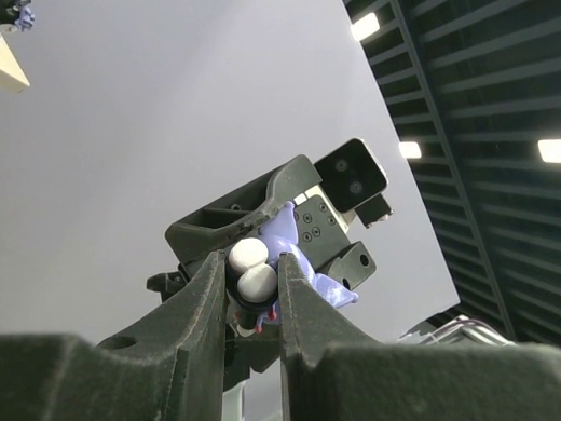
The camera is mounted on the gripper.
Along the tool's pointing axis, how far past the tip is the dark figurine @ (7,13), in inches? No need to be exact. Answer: 12 in
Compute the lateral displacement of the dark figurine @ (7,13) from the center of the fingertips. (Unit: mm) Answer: left: 233 mm
